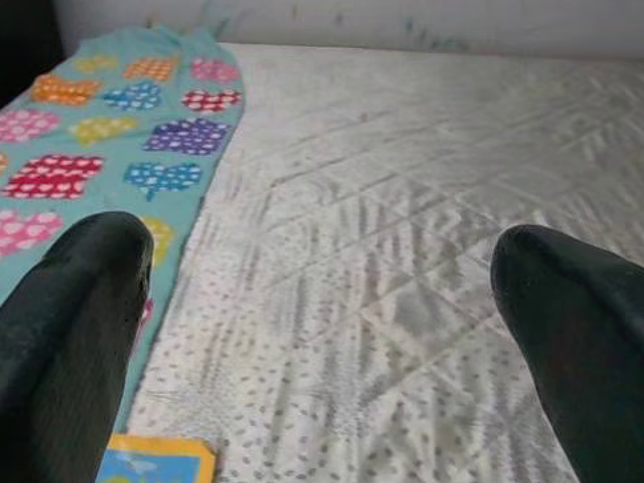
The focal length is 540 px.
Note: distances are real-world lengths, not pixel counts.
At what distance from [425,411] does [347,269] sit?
8.63 inches

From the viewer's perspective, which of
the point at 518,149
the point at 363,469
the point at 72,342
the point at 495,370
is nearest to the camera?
the point at 72,342

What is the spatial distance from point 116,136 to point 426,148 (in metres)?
0.558

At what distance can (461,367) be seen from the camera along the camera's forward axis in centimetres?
57.8

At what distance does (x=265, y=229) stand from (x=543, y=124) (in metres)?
0.645

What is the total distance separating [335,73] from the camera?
4.124 feet

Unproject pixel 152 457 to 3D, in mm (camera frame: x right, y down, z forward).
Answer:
(-148, 188, 474)

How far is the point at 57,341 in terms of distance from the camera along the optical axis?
6.3 centimetres

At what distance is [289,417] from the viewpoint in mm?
521

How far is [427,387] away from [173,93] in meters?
0.829

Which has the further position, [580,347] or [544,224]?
[544,224]

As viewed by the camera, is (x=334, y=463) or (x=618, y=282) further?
(x=334, y=463)

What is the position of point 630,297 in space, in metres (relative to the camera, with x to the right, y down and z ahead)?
(0.039, 0.007, 0.072)

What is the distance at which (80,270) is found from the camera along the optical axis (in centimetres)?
7.5

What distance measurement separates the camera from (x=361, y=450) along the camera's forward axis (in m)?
0.497

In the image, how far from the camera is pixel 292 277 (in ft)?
2.226

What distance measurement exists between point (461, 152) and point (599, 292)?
3.042 feet

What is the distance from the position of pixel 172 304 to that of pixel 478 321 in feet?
1.159

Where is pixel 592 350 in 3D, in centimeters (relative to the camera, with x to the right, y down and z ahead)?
(3.6, 1.4, 7.5)

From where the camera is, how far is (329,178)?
0.873 metres

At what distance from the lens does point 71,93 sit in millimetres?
1078

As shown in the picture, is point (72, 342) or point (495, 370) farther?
point (495, 370)

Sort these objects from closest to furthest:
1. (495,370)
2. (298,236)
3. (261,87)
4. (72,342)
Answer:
(72,342) → (495,370) → (298,236) → (261,87)
